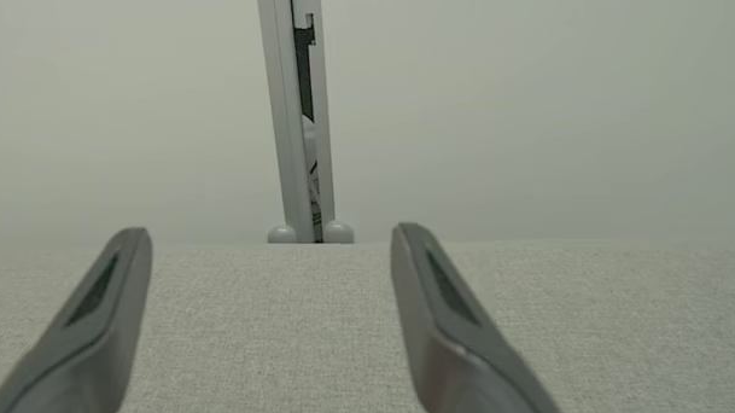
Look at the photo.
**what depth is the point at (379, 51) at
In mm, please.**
approx. 683 mm

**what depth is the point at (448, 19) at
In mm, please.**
approx. 666 mm

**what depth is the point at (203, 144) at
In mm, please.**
approx. 720 mm

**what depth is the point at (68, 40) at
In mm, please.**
approx. 662 mm

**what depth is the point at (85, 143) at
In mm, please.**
approx. 718 mm

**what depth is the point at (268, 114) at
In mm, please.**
approx. 706 mm

